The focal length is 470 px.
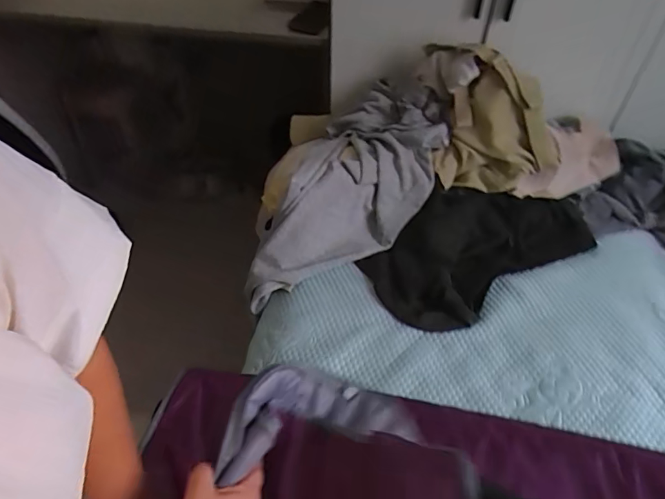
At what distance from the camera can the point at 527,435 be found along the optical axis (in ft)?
2.19

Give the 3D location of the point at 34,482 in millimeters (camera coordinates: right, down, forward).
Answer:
(-170, 133, 269)

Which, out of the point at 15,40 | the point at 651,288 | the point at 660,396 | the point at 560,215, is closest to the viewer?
the point at 660,396

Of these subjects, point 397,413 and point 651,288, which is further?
point 651,288

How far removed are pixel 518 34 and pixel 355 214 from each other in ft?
1.77

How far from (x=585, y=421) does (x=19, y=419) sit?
783 mm

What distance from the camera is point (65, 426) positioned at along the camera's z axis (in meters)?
0.30

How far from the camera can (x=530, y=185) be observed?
101.2 cm

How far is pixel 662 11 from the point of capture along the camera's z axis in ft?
3.11

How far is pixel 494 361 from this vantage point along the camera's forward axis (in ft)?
2.73

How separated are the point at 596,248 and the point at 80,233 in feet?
3.19

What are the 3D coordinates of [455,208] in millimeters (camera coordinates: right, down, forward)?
(266, -89, 1018)

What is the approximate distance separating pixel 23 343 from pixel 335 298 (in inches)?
26.87

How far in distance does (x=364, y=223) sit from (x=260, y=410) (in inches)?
22.71

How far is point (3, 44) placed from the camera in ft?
4.70

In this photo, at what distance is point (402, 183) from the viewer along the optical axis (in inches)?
40.42

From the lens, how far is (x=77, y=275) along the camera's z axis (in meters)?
0.36

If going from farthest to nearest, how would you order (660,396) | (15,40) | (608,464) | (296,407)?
(15,40), (660,396), (608,464), (296,407)

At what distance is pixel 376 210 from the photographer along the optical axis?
100.5 cm

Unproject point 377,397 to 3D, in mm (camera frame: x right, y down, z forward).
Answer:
(54, 181, 576)

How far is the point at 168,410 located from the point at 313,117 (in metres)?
0.83

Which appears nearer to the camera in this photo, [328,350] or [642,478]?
[642,478]
